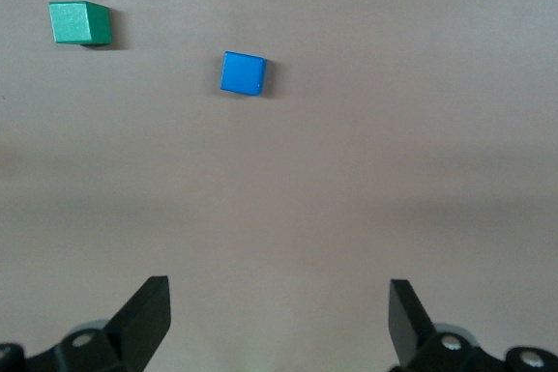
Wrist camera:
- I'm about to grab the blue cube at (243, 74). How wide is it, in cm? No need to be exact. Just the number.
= 5
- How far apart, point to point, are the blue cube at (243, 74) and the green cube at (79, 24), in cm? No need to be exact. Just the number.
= 21
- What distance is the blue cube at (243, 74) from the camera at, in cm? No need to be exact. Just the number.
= 47
